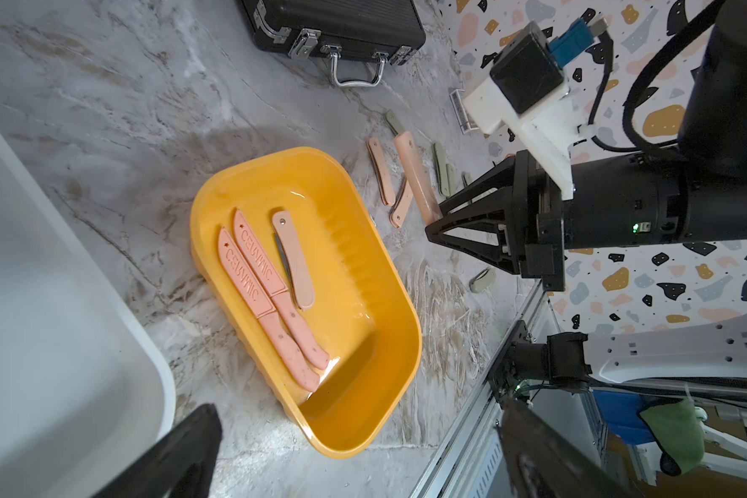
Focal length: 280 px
Q: From the tips of the fingers, how far forward along the approach axis is the white storage box near [25, 298] (inches)? Return JSON.
A: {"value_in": 3.4}
Q: Looking at this frame, how far are the fingertips from the mustard-yellow storage box near [353, 341] (inches)? Return JSON.
A: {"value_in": 9.5}
Q: What translation, sideways and vertical only, points the jaws at the black briefcase (inches)? Return JSON. Use signs: + is right and up.
A: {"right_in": -1.3, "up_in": 6.4}
Q: Looking down the gripper's axis, how far ahead of the tips is the black briefcase (inches)? Return JSON.
A: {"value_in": 13.4}
Q: do i go right to grab the white storage box near [25, 298]? Return JSON.
A: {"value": false}
